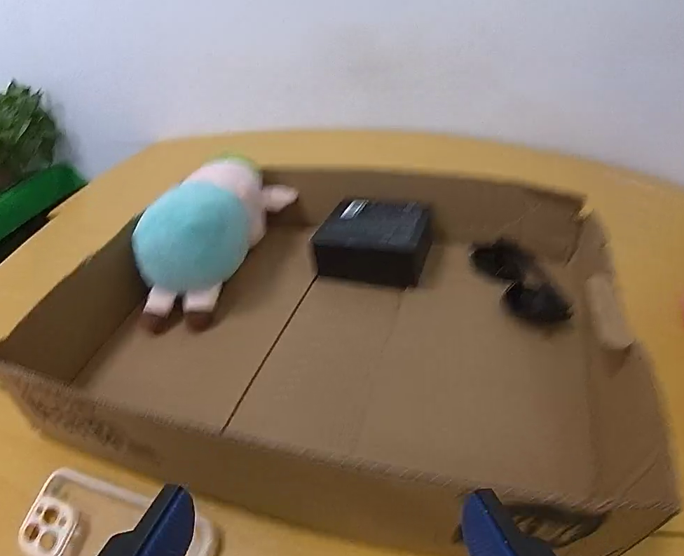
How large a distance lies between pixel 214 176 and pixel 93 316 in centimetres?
17.1

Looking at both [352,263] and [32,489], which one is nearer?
[32,489]

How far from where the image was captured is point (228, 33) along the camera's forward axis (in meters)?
0.755

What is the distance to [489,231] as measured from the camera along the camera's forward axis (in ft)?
1.365

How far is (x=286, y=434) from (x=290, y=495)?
81 mm

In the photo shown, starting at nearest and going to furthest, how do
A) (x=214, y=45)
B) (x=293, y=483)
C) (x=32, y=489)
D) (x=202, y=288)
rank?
(x=293, y=483), (x=32, y=489), (x=202, y=288), (x=214, y=45)

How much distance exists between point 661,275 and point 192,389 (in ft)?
1.700

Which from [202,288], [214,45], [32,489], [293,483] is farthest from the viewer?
[214,45]

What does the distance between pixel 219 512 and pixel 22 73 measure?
4.425ft

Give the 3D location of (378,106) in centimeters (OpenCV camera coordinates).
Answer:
(7.3, -34.9, 81.8)

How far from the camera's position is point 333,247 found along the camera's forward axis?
37.5 centimetres

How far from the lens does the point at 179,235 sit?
0.327 metres

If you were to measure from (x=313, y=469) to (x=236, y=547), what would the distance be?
0.327 ft

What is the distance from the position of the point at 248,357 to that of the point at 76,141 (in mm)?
1068

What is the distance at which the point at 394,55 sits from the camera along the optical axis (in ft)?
2.461

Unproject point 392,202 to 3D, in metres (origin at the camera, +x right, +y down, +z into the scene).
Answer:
(0.050, -0.078, 0.429)

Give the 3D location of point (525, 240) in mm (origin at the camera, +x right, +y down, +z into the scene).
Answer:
(184, -45, 408)

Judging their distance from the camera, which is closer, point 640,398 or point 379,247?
point 640,398

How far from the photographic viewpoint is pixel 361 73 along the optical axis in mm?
781

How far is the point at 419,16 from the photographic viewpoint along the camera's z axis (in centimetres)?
69.6

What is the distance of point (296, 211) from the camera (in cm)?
47.6

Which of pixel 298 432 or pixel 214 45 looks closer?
pixel 298 432

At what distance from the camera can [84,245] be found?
1.795ft
